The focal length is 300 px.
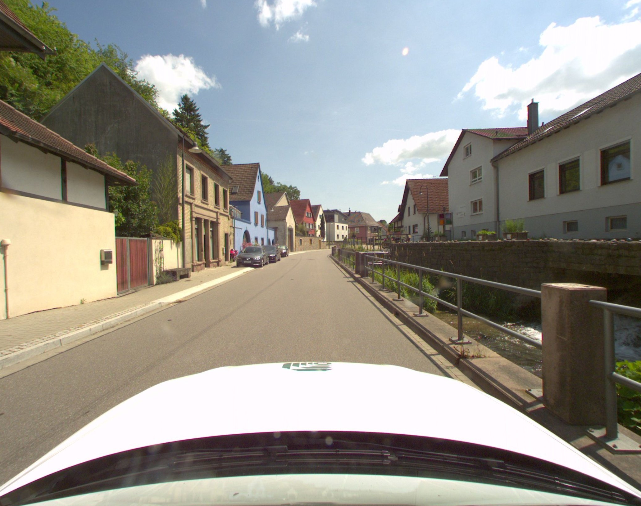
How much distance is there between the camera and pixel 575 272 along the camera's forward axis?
8468 mm

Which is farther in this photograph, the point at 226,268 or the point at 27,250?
the point at 226,268

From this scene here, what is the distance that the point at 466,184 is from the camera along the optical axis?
28334 millimetres

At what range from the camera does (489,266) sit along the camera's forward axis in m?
9.78

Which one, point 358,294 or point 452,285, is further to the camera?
point 452,285

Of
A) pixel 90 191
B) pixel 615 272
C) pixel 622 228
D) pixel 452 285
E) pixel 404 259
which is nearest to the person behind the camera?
pixel 615 272

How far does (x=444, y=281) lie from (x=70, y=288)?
11380 mm

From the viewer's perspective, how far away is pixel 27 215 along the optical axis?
6052 mm

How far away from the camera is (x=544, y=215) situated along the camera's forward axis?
1940 centimetres

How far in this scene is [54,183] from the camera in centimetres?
698

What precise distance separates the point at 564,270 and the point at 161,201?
15.8m

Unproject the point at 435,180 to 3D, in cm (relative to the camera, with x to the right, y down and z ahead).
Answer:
(1572, -999, 4268)

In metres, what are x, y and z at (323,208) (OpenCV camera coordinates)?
(0.27, -11.26, 77.82)

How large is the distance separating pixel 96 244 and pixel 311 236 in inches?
2205

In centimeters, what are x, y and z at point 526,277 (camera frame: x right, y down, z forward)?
(577, 68, 890)

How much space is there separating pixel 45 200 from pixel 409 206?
4265 centimetres

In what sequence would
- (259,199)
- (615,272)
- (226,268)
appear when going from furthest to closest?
1. (259,199)
2. (226,268)
3. (615,272)

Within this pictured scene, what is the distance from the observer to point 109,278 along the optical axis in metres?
8.89

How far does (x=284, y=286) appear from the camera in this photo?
1156 centimetres

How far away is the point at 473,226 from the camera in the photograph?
27.4m

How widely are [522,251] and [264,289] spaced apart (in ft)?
26.8

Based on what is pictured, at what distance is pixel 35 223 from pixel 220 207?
1621 centimetres

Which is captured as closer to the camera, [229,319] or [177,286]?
[229,319]
